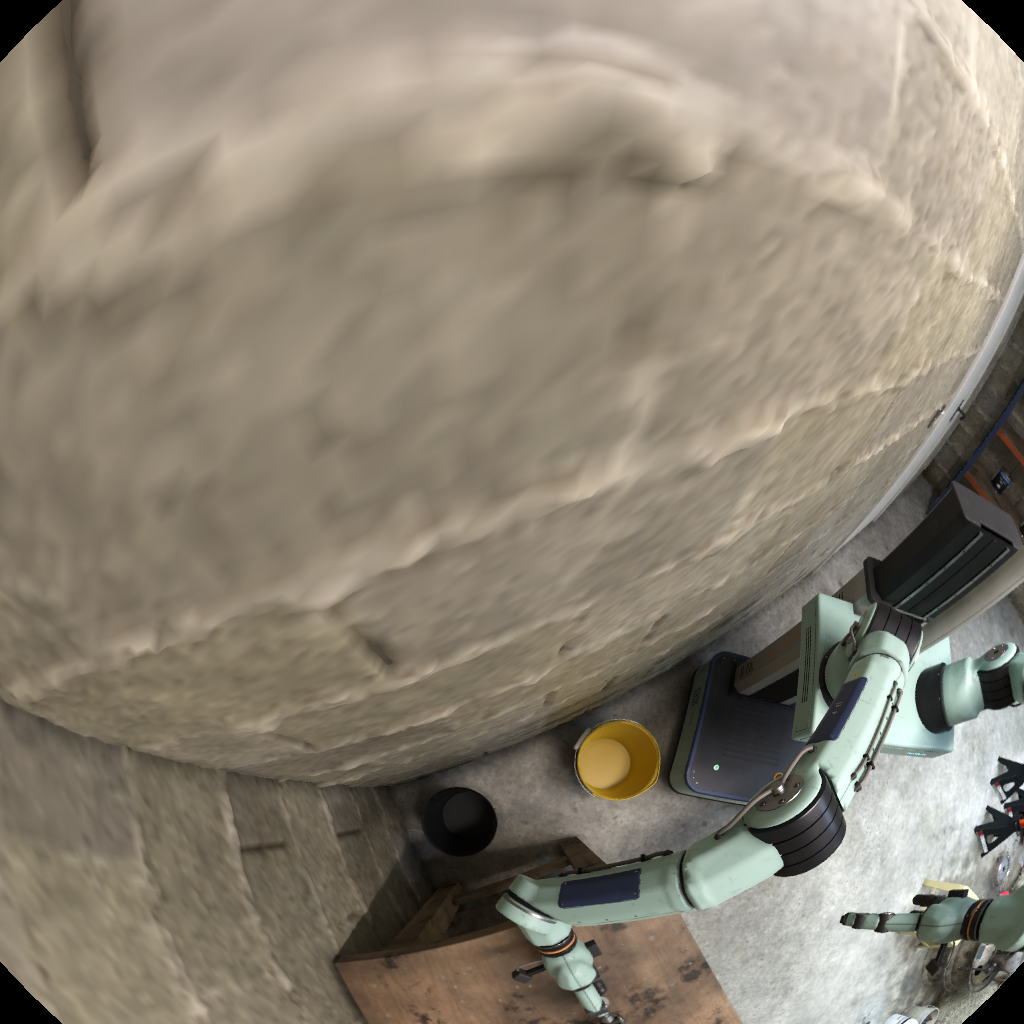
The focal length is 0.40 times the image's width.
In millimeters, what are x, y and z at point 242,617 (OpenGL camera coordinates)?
(-168, -66, -213)

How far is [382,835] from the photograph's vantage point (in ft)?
3.193

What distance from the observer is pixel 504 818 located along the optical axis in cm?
122.2

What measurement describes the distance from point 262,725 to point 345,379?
394 millimetres

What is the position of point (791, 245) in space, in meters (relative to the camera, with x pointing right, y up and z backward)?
(0.163, 0.156, -0.165)

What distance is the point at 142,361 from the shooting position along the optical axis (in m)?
0.094

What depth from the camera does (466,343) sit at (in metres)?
0.151

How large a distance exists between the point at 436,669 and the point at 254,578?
0.241 m

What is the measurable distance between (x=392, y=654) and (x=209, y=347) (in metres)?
0.299

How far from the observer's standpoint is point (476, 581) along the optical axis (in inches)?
11.78

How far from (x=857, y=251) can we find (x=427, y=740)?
3.019 feet

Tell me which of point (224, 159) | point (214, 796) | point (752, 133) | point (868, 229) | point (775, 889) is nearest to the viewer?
point (224, 159)

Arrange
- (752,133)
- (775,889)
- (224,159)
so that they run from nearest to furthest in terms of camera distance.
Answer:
1. (224,159)
2. (752,133)
3. (775,889)

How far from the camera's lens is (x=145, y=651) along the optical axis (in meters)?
0.186

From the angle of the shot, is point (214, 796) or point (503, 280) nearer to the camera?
point (503, 280)

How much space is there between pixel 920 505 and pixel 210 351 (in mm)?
3798

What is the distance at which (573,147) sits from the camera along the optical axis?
9.9cm

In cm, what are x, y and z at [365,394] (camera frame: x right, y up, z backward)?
(-5.7, 4.6, -14.9)

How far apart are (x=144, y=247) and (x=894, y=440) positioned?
1089mm

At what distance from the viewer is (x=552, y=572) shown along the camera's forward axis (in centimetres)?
33.9

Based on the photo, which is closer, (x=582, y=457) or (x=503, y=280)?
(x=503, y=280)

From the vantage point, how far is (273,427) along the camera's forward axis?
0.141 metres
